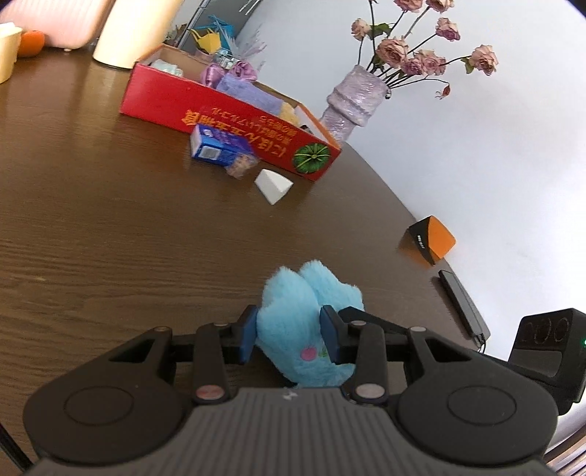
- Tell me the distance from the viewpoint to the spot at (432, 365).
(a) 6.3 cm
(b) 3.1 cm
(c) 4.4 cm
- (a) 6.3 cm
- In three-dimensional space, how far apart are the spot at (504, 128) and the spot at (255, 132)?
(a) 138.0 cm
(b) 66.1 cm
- (b) 66.1 cm
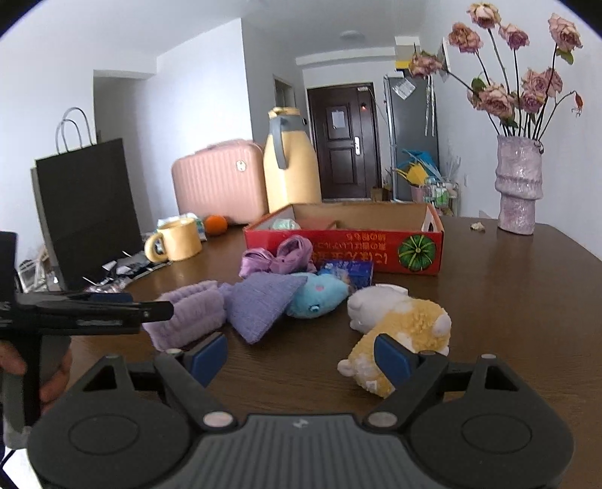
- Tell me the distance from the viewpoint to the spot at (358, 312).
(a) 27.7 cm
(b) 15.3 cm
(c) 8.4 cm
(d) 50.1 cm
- (a) 27.7 cm
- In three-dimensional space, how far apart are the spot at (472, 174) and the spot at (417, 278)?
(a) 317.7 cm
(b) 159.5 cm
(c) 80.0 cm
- (b) 159.5 cm
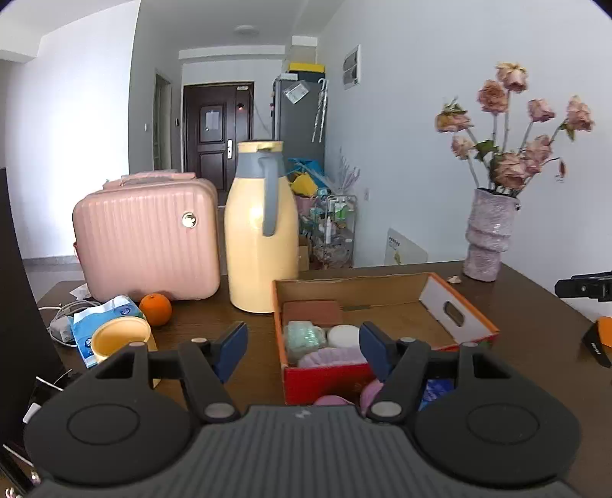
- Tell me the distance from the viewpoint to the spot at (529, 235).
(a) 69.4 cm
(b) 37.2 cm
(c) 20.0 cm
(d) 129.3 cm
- (a) 69.4 cm
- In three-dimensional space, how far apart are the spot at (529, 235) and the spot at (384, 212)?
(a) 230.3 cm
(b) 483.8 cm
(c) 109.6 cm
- (c) 109.6 cm
